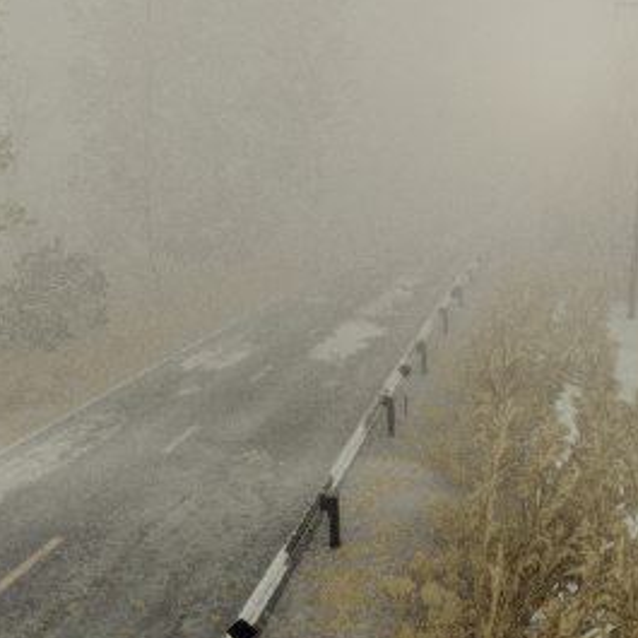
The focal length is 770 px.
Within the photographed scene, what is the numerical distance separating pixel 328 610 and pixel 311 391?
31.9ft

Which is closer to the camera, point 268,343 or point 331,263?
point 268,343

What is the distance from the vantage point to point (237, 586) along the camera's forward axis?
11.9 meters

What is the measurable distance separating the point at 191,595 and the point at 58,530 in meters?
3.33

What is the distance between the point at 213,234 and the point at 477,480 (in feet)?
90.2

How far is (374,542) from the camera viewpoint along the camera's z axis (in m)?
13.0

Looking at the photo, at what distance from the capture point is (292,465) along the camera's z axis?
16.0m

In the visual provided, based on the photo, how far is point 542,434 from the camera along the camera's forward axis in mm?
15480

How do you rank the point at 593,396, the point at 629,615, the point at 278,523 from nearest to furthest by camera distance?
the point at 629,615 → the point at 278,523 → the point at 593,396

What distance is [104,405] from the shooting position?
21.0 meters

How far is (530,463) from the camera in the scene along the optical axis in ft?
47.0

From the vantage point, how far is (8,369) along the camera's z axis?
24236 mm

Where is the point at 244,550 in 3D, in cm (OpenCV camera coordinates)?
(-101, 354, 1285)

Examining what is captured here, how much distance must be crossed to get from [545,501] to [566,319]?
13749mm

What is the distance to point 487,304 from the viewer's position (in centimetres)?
3187

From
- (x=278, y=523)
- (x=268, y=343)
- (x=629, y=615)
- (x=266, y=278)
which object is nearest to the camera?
(x=629, y=615)

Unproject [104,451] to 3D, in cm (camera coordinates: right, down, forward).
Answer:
(-416, 264, 1752)

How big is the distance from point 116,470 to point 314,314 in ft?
49.0

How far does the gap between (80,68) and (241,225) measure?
1220 centimetres

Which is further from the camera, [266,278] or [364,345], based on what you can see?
[266,278]
